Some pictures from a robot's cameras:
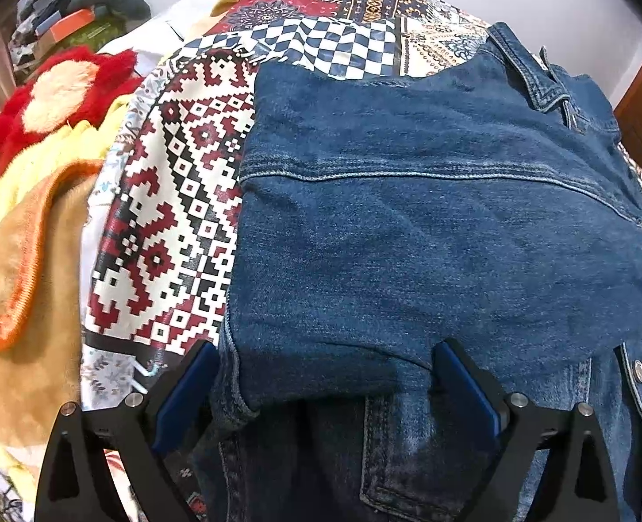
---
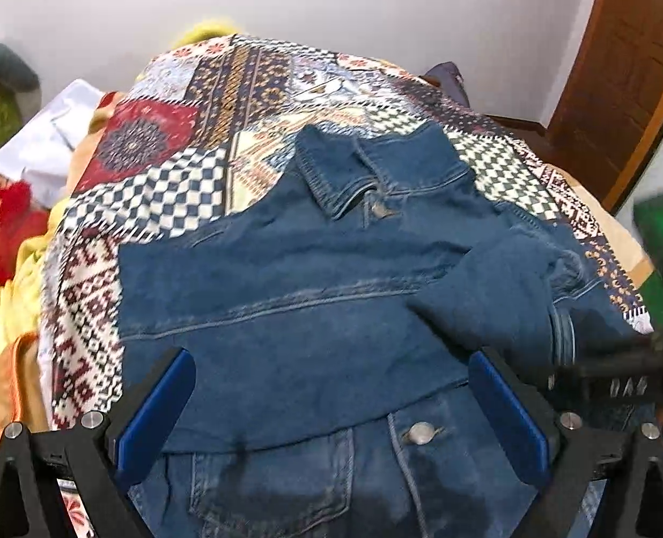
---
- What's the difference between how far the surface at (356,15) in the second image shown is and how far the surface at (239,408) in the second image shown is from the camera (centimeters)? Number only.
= 93.3
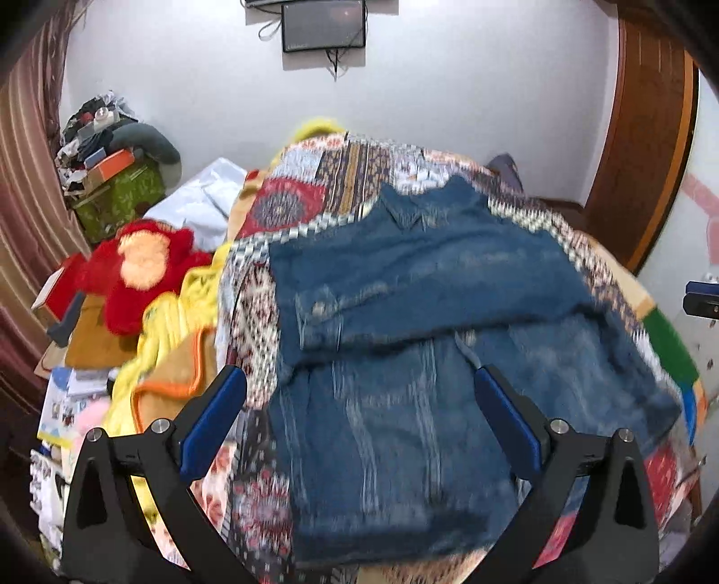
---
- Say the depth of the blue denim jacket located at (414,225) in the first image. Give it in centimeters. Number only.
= 11.6
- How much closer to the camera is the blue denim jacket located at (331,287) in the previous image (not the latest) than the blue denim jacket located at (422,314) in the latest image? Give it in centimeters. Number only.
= 5.7
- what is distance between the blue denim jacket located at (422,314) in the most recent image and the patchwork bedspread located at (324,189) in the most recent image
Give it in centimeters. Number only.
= 42.1
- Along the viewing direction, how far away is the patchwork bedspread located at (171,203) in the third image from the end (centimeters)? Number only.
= 13.6
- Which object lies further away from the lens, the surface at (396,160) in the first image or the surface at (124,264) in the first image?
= surface at (396,160) in the first image
